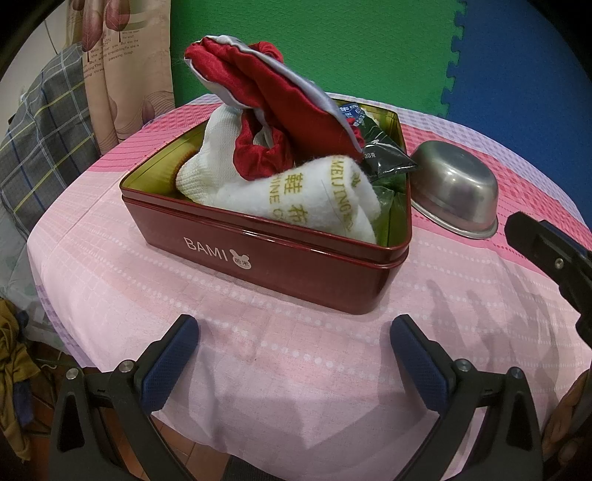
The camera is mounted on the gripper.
Tell me the distance between the camera and the red toffee tin at (x=259, y=258). -> 10.6cm
From this vantage point, how far off is the white sock at (x=296, y=192)? -> 8.6cm
The spot at pixel (x=309, y=417) closer than the spot at pixel (x=103, y=204)? Return a boolean. -> True
what is distance between the red toffee tin at (x=259, y=258) and the spot at pixel (x=296, y=95) -> 7.8cm
Figure out the depth difference between the spot at pixel (x=263, y=336) and the closer spot at pixel (x=339, y=238) -> 2.7cm
Work out whether the spot at pixel (x=296, y=95) or the spot at pixel (x=189, y=94) is the more distant one. -> The spot at pixel (x=189, y=94)
depth from camera for the spot at pixel (x=259, y=104) -> 9.6cm
How far is the spot at pixel (x=103, y=204) located from the white sock at (x=296, y=192)? -> 23.4cm
